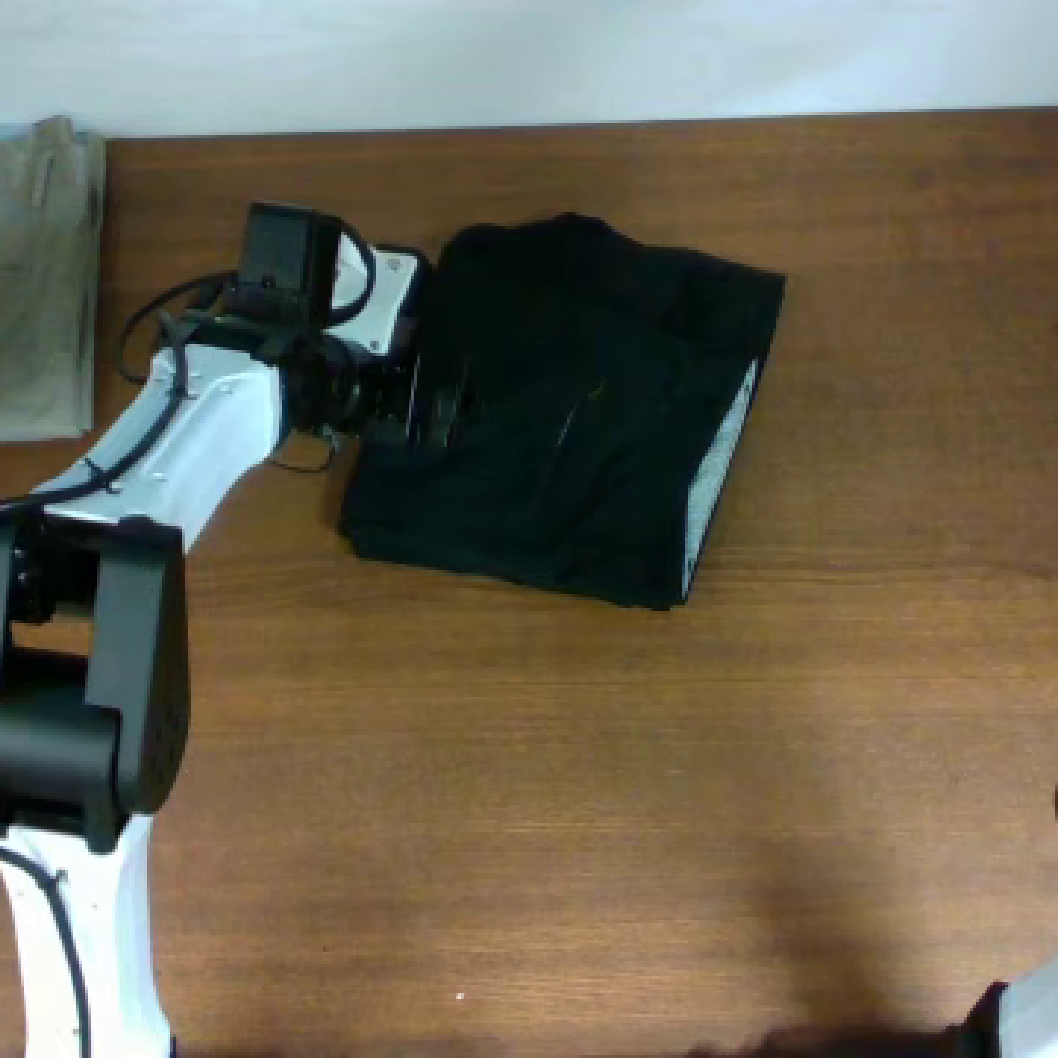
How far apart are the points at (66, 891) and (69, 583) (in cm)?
13.5
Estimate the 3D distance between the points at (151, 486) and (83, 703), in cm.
9.7
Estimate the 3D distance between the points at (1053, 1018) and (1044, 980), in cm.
2.3
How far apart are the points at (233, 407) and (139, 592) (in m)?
0.155
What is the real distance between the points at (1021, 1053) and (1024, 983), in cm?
3.6
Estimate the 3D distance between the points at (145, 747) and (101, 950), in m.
0.128
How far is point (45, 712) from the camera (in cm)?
54.0
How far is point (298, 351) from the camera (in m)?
0.735
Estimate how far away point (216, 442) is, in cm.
63.7
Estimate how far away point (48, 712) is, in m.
0.540
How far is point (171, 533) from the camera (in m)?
0.540
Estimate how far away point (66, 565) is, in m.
0.563
